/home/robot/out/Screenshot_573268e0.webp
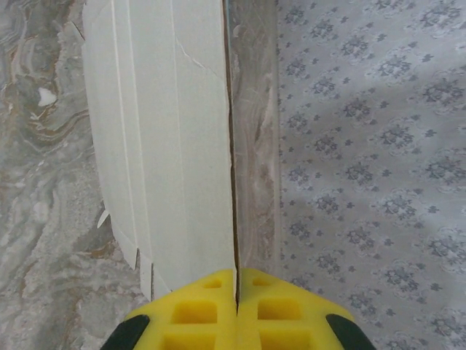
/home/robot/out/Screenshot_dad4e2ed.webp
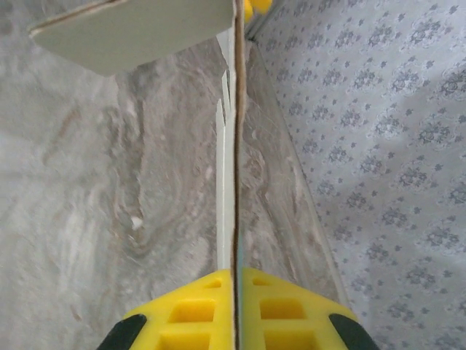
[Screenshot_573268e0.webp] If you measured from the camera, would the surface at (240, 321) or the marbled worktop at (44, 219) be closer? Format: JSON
{"answer": "surface at (240, 321)"}
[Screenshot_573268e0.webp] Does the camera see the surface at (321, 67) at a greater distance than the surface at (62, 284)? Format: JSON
{"answer": true}
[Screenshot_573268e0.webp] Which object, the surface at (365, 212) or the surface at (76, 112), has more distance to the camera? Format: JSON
{"answer": "surface at (365, 212)"}
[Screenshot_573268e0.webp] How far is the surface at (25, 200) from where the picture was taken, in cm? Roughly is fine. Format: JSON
{"answer_cm": 31}
